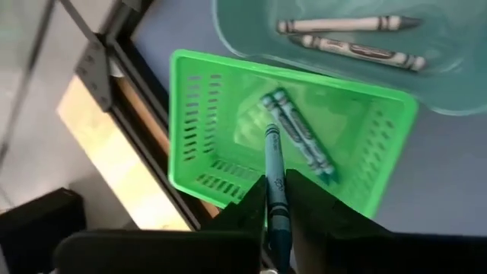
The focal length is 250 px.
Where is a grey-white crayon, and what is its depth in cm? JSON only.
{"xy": [401, 60], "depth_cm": 15.5}
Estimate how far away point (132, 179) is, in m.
0.327
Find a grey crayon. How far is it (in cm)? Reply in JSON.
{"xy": [268, 101], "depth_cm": 20.2}
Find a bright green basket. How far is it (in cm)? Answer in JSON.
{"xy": [359, 115], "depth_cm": 18.2}
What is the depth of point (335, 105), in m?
0.187
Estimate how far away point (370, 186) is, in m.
0.149
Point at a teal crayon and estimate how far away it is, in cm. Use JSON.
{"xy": [278, 208], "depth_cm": 8.4}
